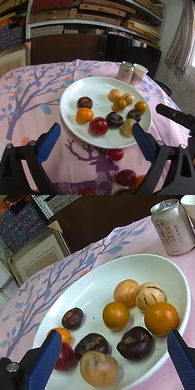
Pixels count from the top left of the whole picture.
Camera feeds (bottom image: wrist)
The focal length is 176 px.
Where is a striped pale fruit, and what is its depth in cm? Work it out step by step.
Location: (150, 297)
Edge pixels: (135, 303), (161, 288)
Span in pixels = sqrt((161 - 135)**2 + (303 - 288)**2) = 30 px
Real span ~ 3.9 cm
Depth = focal length * real span / span in pixels = 176 * 3.9 / 30 = 22.9 cm
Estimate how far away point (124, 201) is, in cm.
97.8
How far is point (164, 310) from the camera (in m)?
0.179
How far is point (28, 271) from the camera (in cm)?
135.3
